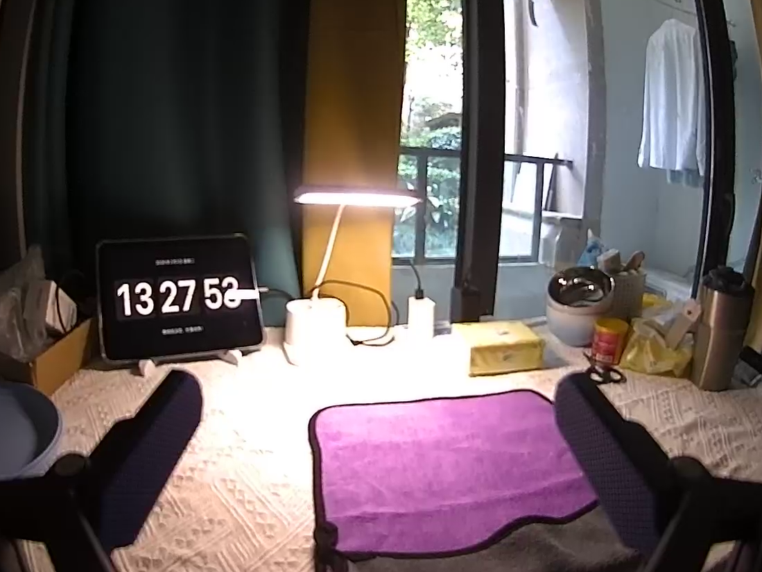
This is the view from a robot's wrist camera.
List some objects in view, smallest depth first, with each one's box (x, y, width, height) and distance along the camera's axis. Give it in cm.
- stainless steel tumbler: [691, 267, 63, 124]; 42.8 cm
- yellow plastic bag: [619, 318, 74, 60]; 54.4 cm
- black scissors: [585, 353, 41, 33]; 55.6 cm
- black tablet: [96, 235, 167, 127]; 57.0 cm
- yellow tissue pack: [452, 321, 92, 55]; 57.7 cm
- white desk lamp: [284, 187, 137, 177]; 64.0 cm
- white shirt: [638, 19, 70, 158]; 160.6 cm

